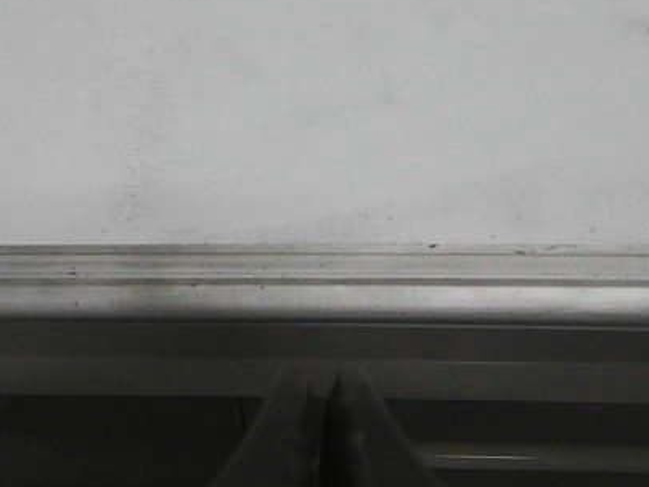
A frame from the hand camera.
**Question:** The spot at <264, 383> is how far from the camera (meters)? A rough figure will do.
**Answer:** 0.20 m

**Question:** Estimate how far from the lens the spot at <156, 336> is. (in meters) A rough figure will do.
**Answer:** 0.20 m

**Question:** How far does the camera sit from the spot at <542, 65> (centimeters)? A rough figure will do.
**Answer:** 21 cm

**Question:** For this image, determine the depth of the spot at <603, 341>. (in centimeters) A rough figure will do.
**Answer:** 20 cm

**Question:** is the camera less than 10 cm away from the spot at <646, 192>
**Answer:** no

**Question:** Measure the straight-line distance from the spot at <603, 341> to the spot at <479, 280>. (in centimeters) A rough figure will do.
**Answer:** 3 cm

